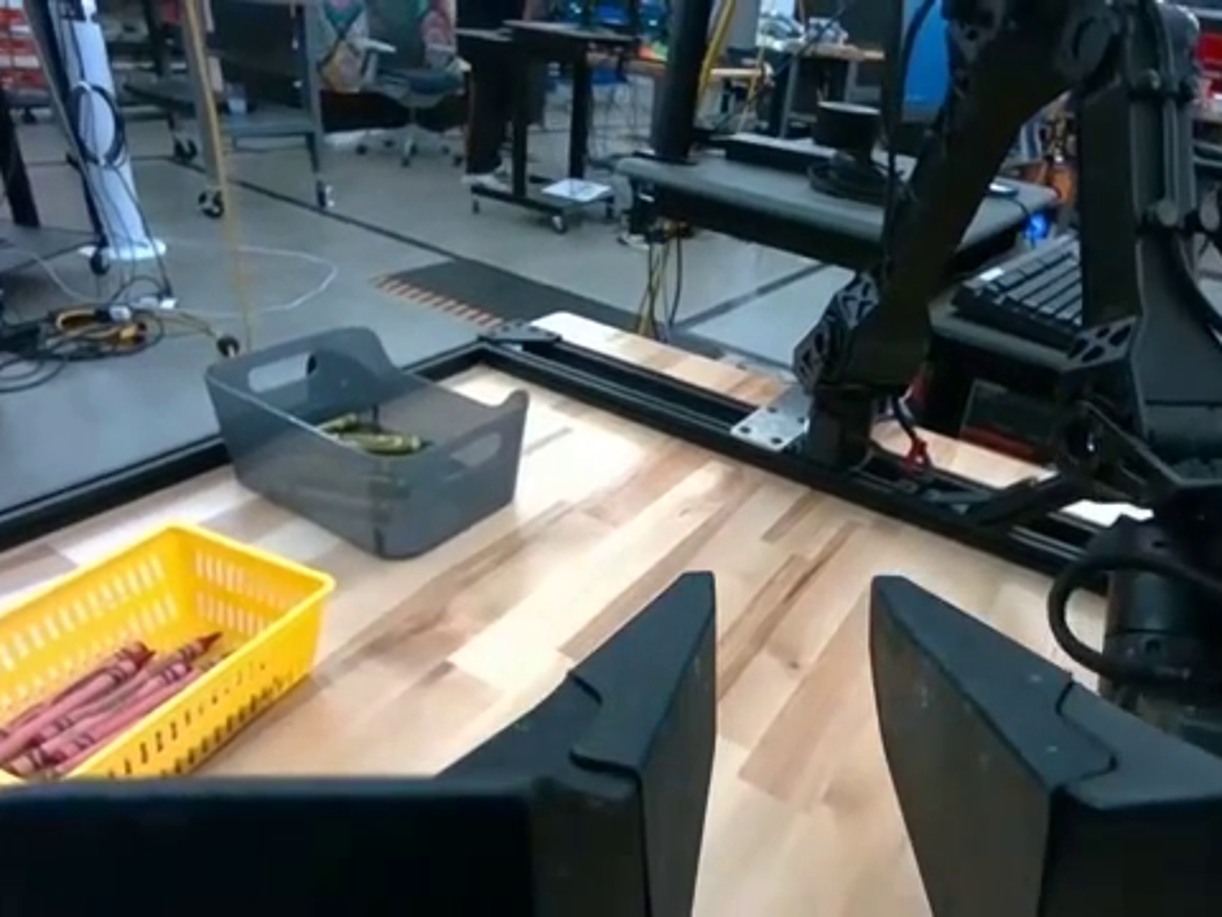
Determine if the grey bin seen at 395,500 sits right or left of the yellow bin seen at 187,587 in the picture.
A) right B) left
A
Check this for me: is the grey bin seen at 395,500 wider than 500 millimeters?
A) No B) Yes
A
